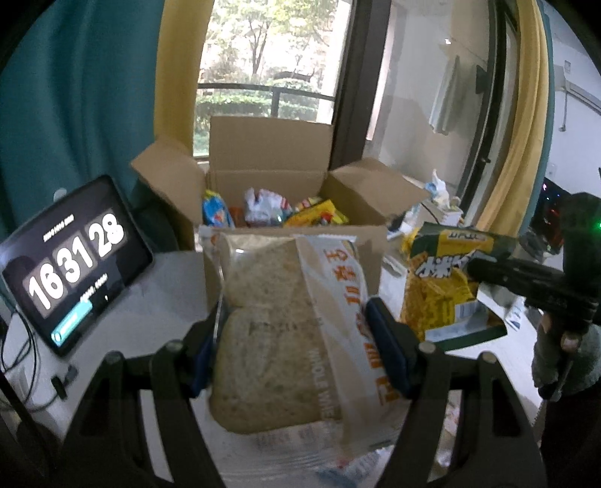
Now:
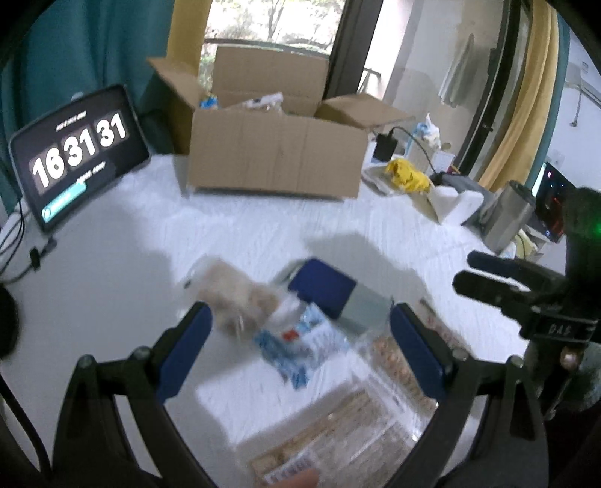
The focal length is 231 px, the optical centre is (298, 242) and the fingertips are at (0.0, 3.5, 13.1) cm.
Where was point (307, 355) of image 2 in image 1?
[357, 477]
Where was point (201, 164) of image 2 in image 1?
[217, 290]
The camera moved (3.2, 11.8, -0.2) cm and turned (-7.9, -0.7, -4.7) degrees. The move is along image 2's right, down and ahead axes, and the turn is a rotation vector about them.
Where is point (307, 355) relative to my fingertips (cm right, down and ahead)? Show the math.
In image 1: (357, 477)
Lens distortion: too large to triangulate
Depth ≈ 15.7 cm
Right of the camera ≈ 0.6 cm
Down from the camera ≈ 8.4 cm
From the fingertips = (right, down, depth) − fingertips = (0.6, 8.4, 15.7) − (0.0, 3.5, 13.1) = (0.6, 4.9, 2.6) cm
Between the fingers? no
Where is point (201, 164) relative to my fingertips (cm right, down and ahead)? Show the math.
In image 1: (217, 290)
Lens distortion: too large to triangulate
Depth ≈ 27.0 cm
Right of the camera ≈ -12.7 cm
Down from the camera ≈ -10.2 cm
From the fingertips = (right, down, depth) − fingertips = (-12.7, -10.2, 27.0) − (0.0, 3.5, 13.1) = (-12.7, -13.7, 13.9) cm
Between the fingers? no
